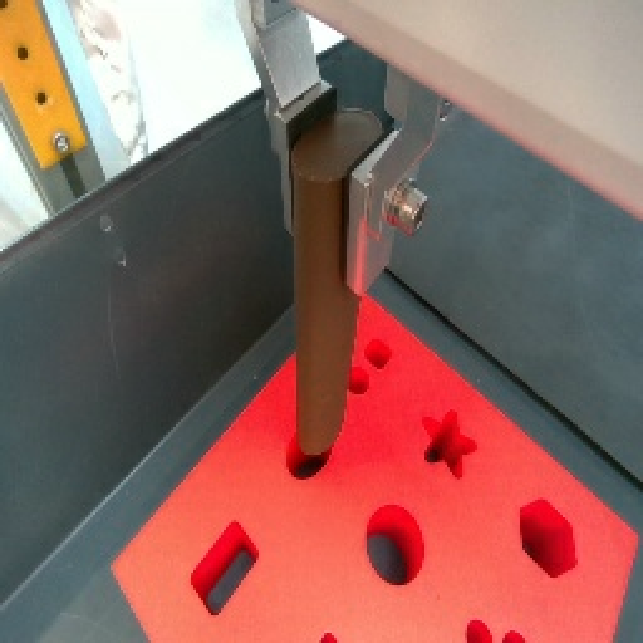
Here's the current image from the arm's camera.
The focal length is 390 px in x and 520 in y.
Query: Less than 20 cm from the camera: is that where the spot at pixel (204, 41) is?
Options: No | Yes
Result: No
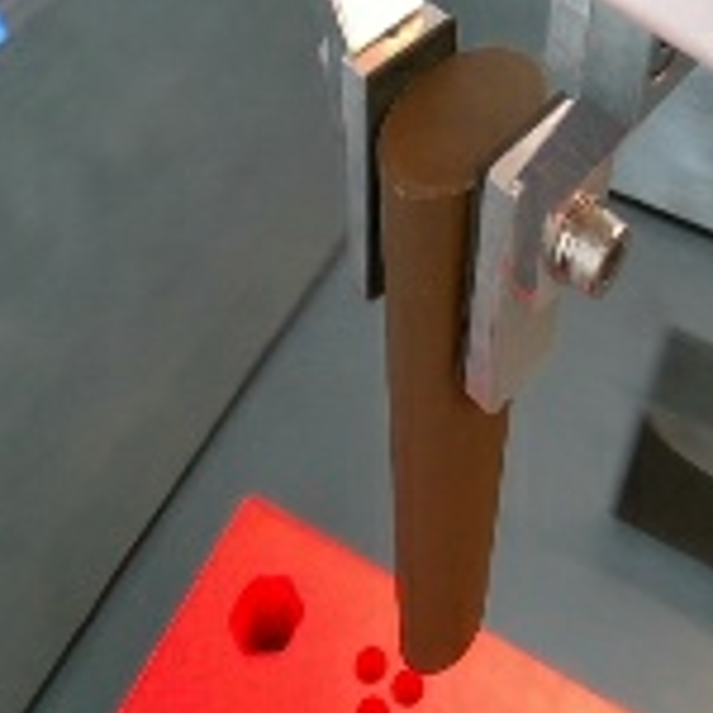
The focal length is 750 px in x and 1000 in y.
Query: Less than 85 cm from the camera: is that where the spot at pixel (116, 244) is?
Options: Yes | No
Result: Yes
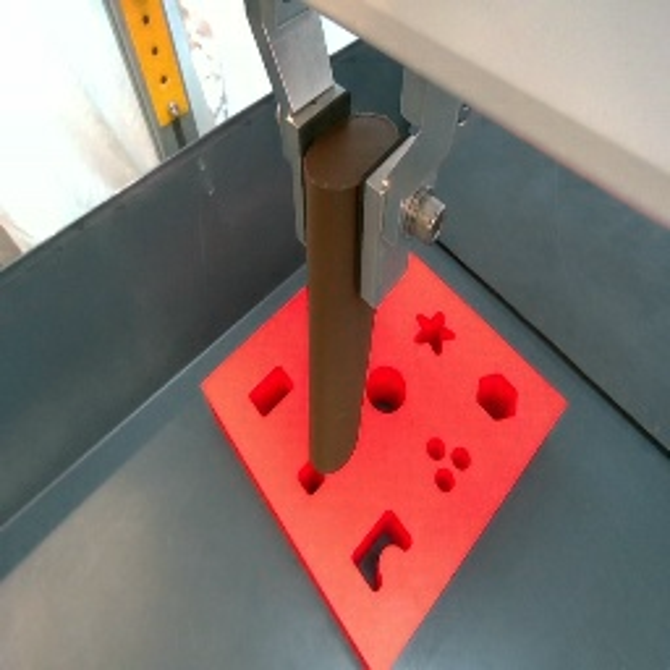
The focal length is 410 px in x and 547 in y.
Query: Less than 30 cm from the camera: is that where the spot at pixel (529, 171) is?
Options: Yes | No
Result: No
